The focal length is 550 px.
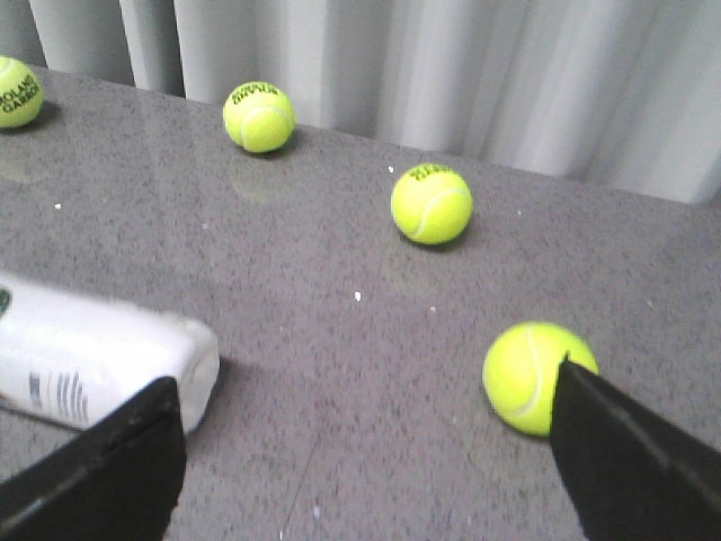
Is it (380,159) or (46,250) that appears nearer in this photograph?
(46,250)

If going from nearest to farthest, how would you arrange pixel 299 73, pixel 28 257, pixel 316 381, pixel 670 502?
pixel 670 502
pixel 316 381
pixel 28 257
pixel 299 73

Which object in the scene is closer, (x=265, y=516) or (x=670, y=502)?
(x=670, y=502)

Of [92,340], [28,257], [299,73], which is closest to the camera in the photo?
[92,340]

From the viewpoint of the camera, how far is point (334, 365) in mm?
375

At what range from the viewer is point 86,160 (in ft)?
1.733

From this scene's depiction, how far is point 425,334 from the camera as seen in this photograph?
15.88 inches

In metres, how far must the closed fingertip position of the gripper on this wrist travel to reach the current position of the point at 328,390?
0.251

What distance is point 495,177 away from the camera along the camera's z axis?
570 mm

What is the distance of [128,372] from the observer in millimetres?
281

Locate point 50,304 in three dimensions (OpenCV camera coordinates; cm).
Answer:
(-16.5, 2.6, 30.1)

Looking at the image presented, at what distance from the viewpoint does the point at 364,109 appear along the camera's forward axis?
619mm

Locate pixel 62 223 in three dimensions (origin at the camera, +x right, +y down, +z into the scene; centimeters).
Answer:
(-24.2, -2.8, 46.0)

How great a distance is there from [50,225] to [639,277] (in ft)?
1.609

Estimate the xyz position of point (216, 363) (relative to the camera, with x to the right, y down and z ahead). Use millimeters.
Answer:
(-84, 63, 333)

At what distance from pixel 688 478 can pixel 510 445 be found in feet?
0.946

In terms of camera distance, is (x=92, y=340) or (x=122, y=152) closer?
(x=92, y=340)

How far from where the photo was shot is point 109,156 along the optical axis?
1.764 feet

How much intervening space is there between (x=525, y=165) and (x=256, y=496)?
0.440 meters

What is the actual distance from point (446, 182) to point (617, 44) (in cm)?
21.5

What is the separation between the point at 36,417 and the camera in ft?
1.086

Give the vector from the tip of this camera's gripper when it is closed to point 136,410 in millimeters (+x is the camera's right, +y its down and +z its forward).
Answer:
(-41, -5, -20)

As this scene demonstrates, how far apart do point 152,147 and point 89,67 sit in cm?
19.5

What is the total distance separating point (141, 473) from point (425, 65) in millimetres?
524

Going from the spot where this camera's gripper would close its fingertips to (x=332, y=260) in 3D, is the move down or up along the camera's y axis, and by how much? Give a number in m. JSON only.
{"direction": "up", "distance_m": 0.029}

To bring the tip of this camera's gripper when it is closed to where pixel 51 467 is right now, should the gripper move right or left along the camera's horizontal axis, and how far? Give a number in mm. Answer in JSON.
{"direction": "left", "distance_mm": 47}

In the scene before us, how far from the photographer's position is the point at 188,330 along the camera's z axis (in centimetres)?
30.6
